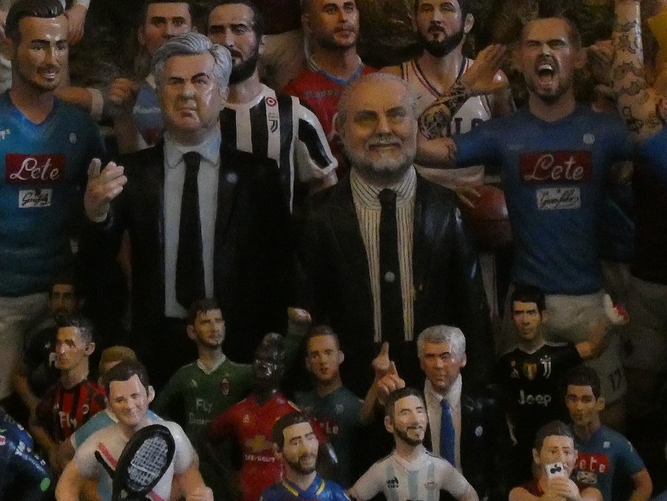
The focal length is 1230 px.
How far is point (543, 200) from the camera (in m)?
0.82
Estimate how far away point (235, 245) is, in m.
0.72
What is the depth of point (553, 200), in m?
0.82
